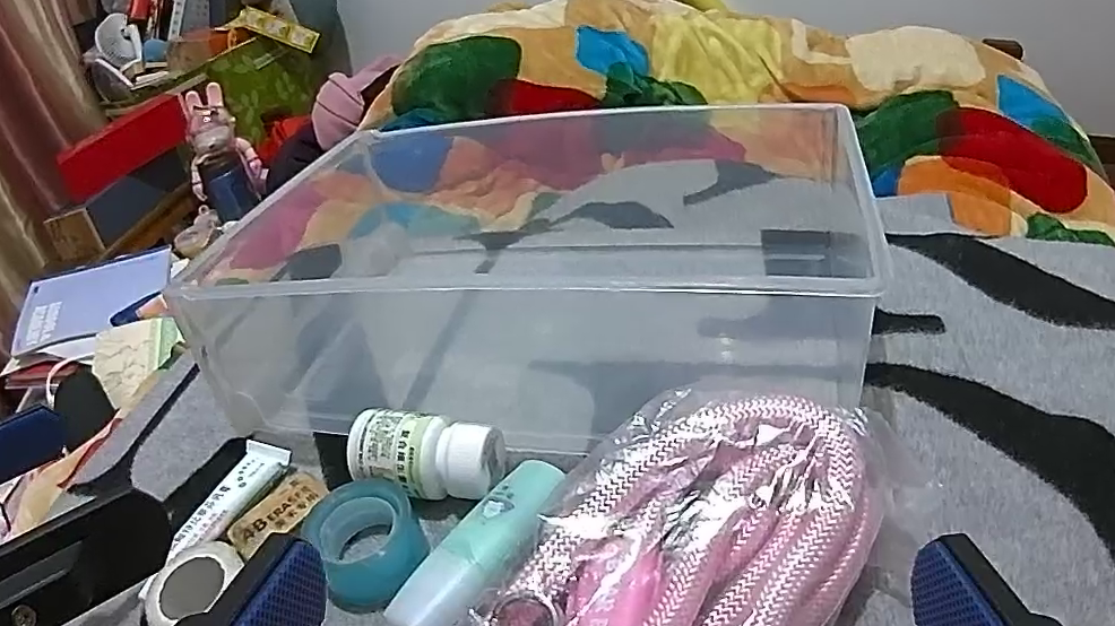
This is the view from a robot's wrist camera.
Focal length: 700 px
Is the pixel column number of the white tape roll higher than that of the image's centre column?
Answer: no
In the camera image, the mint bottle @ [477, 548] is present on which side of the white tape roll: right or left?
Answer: right
